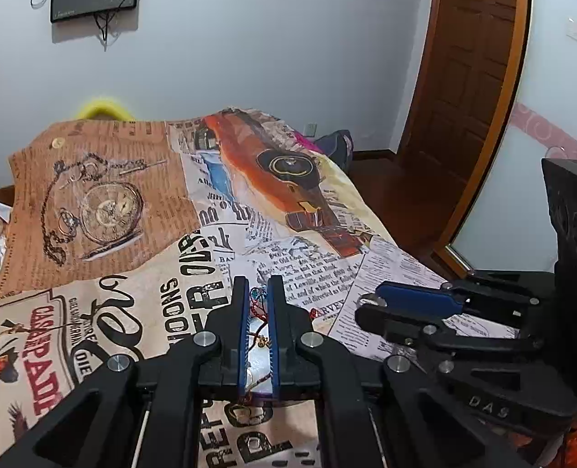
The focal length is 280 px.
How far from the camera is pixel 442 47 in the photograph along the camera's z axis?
142.2 cm

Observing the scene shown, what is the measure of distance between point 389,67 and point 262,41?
3.297 feet

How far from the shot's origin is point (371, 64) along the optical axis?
1.57 metres

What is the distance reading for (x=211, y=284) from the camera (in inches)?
11.44

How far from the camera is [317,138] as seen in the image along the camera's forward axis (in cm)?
178.5

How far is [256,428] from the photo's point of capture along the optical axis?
0.624 feet

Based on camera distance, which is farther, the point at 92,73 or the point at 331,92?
the point at 331,92

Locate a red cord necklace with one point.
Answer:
[257, 308]

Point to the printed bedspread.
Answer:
(114, 203)

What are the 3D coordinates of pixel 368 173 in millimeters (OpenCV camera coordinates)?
(588, -429, 1958)

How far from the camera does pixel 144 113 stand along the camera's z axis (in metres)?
1.14

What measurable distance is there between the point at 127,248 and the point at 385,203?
1565 mm

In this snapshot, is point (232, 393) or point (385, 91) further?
point (385, 91)

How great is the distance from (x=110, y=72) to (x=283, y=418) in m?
1.38

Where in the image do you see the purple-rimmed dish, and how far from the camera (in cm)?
(257, 365), 21.7 cm

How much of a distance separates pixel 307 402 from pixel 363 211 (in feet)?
1.67

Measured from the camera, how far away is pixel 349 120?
5.964 ft

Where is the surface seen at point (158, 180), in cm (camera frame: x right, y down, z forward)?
(-24.6, -9.9, 48.3)

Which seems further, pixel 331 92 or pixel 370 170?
pixel 370 170

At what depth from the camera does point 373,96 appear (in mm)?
1761
